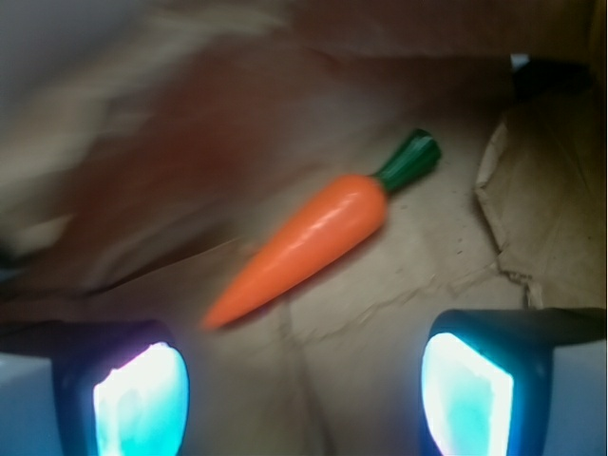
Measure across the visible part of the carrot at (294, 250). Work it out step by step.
Physical size ≈ 13.1 cm
Edges: (204, 318), (436, 144)
Size in the image = sqrt((436 - 204)^2 + (318 - 144)^2) = 290 px
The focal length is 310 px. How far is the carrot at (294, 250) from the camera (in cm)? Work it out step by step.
Distance from the camera = focal length * physical size / size in the image = 310 * 13.1 / 290 = 14.0 cm
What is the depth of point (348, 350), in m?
0.141
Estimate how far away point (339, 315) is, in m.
0.145
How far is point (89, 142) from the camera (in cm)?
7.4
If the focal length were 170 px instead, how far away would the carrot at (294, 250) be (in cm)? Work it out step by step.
Distance from the camera = focal length * physical size / size in the image = 170 * 13.1 / 290 = 7.7 cm
